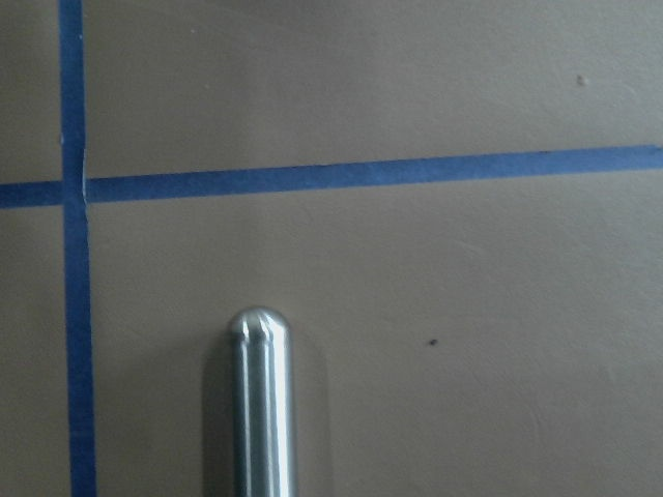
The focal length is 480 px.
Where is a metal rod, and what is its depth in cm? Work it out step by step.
Position in the image: (265, 461)
Opposite edges: (234, 403), (292, 401)
Size in the image = sqrt((292 - 234)^2 + (403 - 401)^2) = 58 px
Physical size ≈ 2.1 cm
Depth = focal length * physical size / size in the image = 480 * 2.1 / 58 = 17.4 cm
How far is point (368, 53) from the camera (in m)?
0.19
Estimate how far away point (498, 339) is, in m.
0.19
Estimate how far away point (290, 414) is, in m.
0.17
